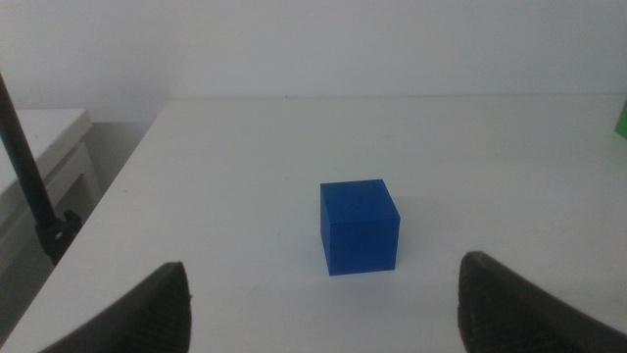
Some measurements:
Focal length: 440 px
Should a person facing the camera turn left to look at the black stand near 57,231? no
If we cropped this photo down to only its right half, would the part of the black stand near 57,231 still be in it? no
